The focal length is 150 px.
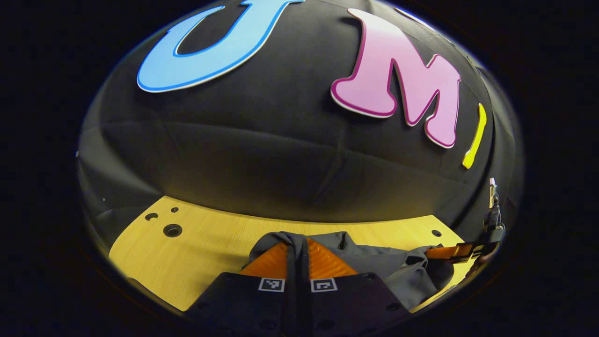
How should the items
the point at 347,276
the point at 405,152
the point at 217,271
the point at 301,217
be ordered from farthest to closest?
the point at 301,217 > the point at 405,152 > the point at 217,271 > the point at 347,276

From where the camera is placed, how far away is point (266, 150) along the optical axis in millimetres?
232

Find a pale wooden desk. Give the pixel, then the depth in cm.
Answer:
[206, 252], 21.5 cm

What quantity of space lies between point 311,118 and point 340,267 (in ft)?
0.68

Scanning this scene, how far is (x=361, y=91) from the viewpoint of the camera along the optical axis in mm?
181

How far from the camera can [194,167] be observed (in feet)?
0.80

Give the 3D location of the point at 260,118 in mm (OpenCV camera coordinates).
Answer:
(-55, -88, 201)

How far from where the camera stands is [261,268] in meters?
0.08

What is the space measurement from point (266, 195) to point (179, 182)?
0.22 m

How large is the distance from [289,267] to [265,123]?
0.664ft

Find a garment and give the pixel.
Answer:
[398, 269]

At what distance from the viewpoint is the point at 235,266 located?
0.21 metres

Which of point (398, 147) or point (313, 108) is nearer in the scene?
point (313, 108)

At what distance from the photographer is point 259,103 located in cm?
18.7

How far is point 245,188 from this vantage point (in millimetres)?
283

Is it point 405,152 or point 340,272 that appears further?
point 405,152

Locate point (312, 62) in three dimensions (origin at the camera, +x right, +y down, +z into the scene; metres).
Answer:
(0.019, -0.173, 0.155)

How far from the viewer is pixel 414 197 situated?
0.34 meters

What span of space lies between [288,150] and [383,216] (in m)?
0.36
